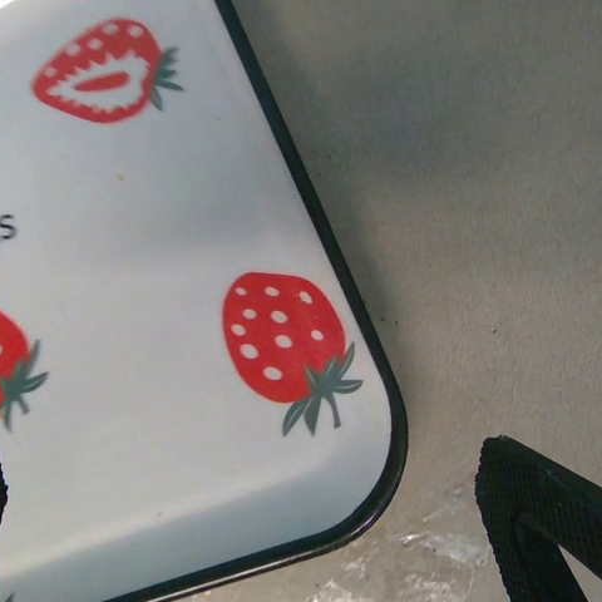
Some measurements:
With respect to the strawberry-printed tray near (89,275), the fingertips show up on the right side of the frame.
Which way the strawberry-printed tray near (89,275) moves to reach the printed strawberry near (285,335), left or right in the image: right.
